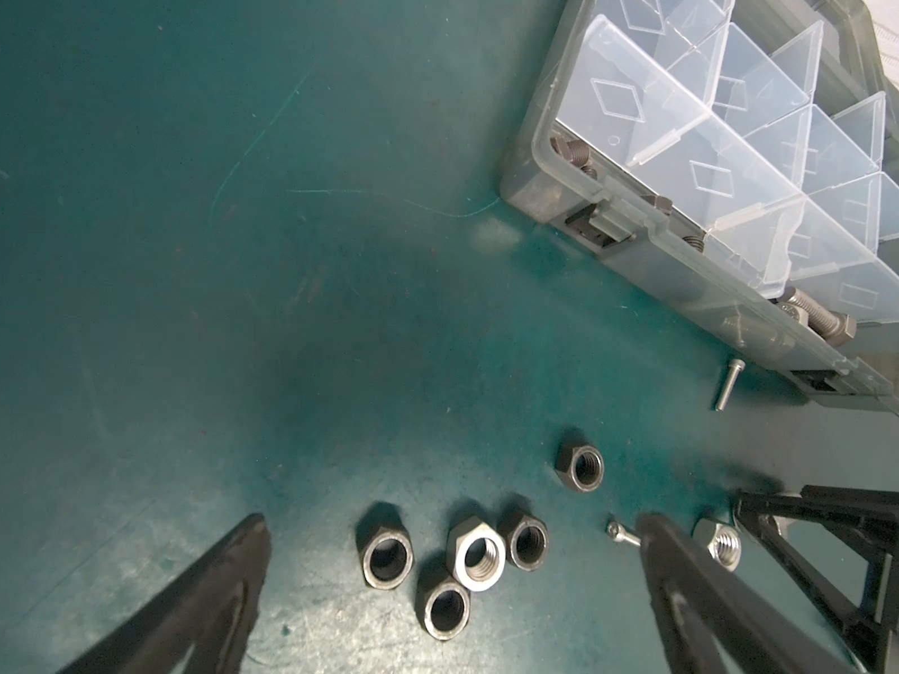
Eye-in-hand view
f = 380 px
Which sits closer to the frame's left border: the silver bolt at <734, 363> or the silver nut at <476, 543>?

the silver nut

If the camera were focused on the silver nut at <476, 543>, would switching to the silver bolt at <734, 363> mean focusing farther away?

yes

In standard image coordinates, where y grows downward, which of the silver bolt at <734, 363> or the silver nut at <476, 543> has the smaller y value?

the silver bolt

Which side of centre would the silver bolt at <734, 363> appear on in a copy of this photo wrongly mirrored left-to-right twice, right or left?

right

Suppose both were swapped for identical balls at the same spots. Which ball would appear tinier, the silver bolt at <734, 363> or the silver nut at <476, 543>?

the silver bolt

